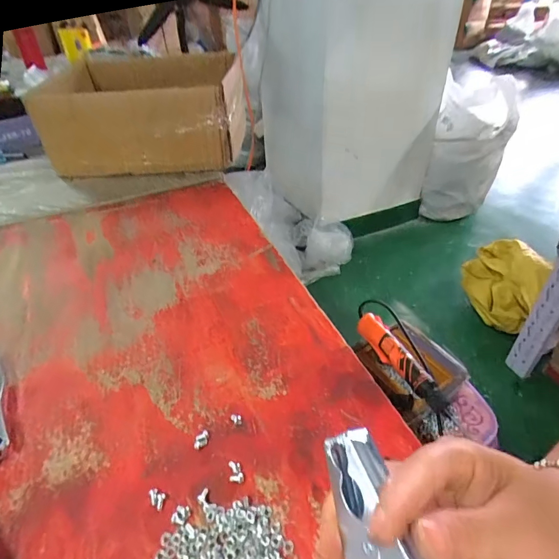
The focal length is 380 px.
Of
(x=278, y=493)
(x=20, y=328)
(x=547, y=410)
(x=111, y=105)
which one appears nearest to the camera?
(x=278, y=493)

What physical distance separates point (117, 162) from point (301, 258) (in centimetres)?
113.8

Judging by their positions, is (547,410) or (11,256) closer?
(11,256)

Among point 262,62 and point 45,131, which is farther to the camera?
point 262,62

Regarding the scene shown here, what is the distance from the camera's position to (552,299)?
3.677 ft

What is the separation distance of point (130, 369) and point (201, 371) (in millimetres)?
79

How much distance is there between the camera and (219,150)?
819 millimetres

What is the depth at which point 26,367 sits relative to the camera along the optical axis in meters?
0.43

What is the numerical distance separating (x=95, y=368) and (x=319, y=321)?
10.37 inches

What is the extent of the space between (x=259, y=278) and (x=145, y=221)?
0.28 metres

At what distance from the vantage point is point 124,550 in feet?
0.95

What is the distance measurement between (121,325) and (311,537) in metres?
0.32

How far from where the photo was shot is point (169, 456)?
34.5cm

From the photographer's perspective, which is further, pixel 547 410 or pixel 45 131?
pixel 547 410

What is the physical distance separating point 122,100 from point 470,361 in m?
1.42

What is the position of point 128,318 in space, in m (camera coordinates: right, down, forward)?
(-0.191, 0.050, 0.488)

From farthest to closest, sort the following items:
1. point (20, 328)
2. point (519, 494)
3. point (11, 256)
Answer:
point (11, 256)
point (20, 328)
point (519, 494)

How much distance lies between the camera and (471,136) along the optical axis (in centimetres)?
173.6

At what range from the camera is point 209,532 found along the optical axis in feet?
0.97

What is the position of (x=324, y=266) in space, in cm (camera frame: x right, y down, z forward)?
(21.7, -6.5, 186.8)

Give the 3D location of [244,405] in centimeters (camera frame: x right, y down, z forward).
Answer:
(-3.5, 12.6, 38.3)

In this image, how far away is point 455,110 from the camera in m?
1.72

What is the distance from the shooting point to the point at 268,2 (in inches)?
66.75
